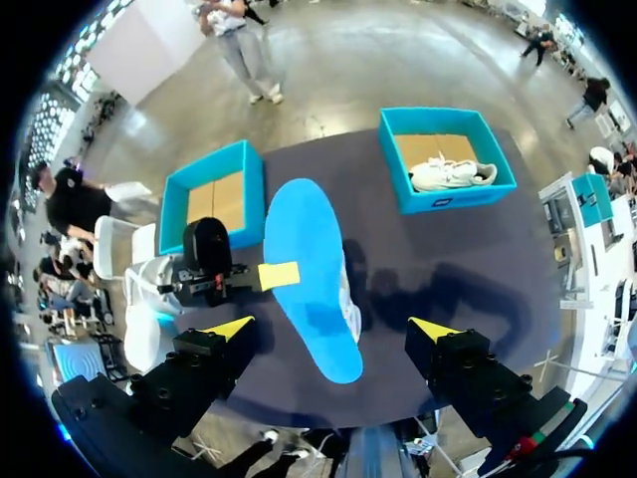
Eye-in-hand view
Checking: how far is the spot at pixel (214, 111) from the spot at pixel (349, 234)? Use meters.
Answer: About 2.557 m.
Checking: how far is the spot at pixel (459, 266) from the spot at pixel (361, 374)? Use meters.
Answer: About 0.429 m.
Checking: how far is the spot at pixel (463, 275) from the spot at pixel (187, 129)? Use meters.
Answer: About 3.062 m.
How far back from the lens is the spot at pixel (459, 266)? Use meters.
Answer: About 0.542 m from the camera.
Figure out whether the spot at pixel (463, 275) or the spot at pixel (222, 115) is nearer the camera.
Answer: The spot at pixel (463, 275) is closer.
